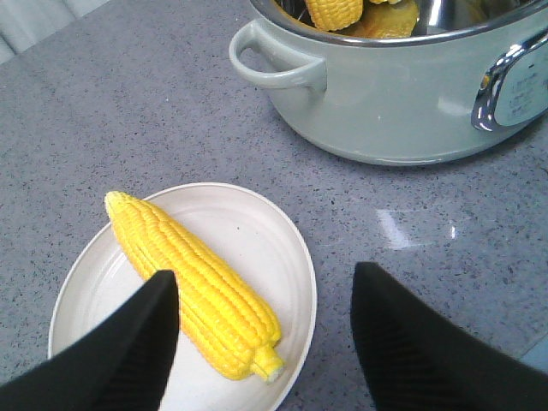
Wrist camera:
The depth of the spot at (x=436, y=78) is 10.2 inches.
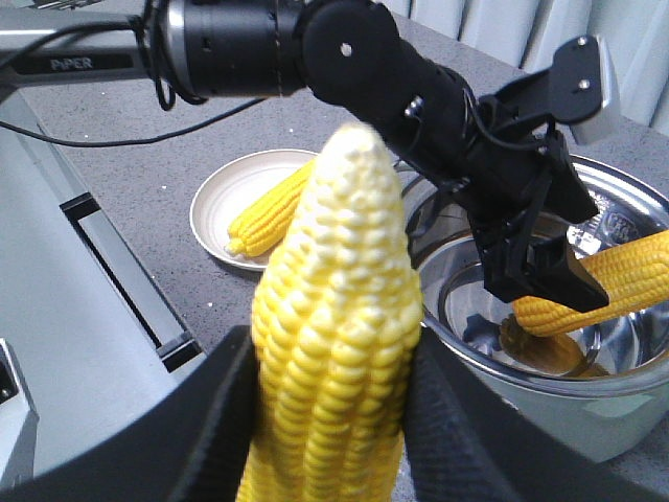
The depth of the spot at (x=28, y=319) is 59.4 inches.
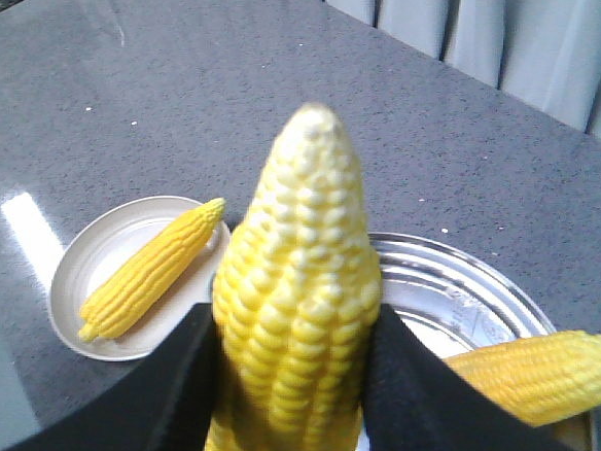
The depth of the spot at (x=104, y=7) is 37.0 inches.
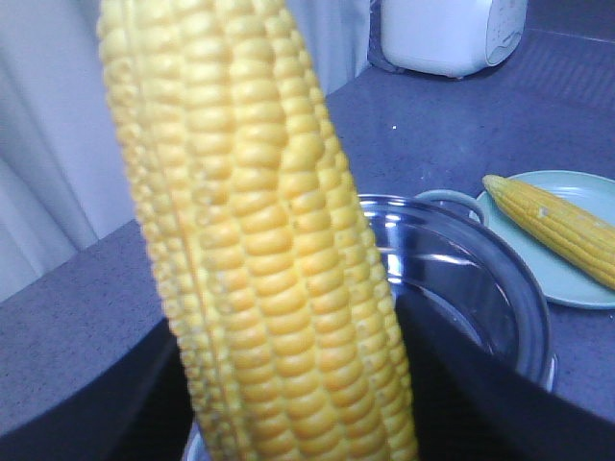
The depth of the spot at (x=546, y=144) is 24.7 inches.
